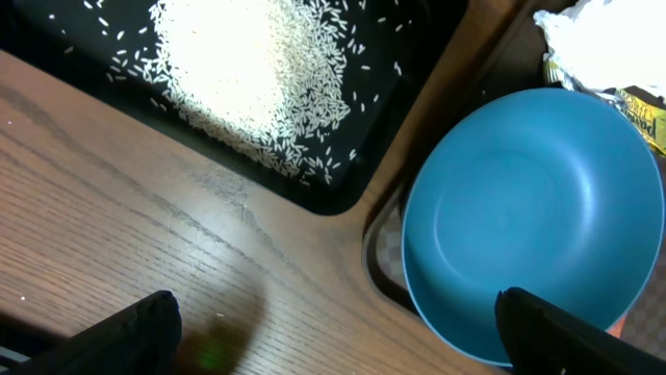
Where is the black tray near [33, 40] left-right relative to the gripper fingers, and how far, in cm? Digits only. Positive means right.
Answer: -19.7
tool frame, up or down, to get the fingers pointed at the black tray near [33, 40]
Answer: up
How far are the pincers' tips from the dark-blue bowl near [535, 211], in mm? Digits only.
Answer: 254
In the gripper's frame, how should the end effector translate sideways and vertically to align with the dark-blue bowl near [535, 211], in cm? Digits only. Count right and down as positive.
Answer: 16.9, 7.1
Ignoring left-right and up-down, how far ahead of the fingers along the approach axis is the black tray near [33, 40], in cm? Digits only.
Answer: 16.8
